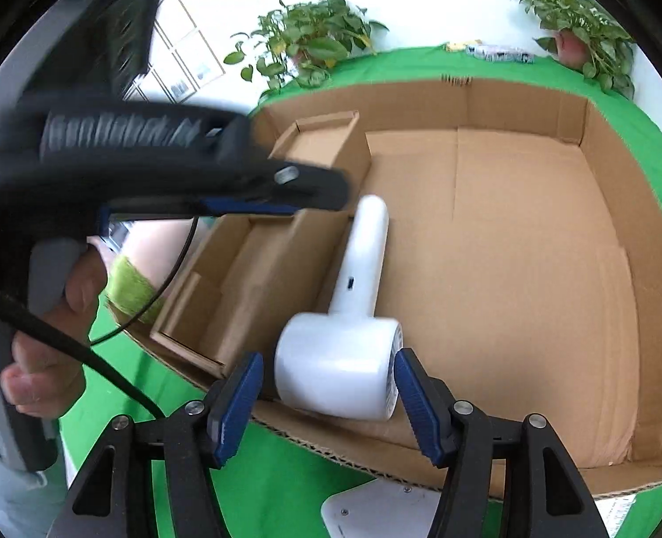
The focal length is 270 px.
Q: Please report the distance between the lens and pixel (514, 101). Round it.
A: 21 cm, roughly.
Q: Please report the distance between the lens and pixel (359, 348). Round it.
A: 12 cm, roughly.
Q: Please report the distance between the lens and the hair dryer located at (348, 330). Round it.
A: 13 cm, roughly.
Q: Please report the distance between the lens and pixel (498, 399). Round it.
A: 12 cm, roughly.
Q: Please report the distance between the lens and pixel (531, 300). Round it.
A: 14 cm, roughly.
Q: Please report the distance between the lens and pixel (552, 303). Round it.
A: 13 cm, roughly.
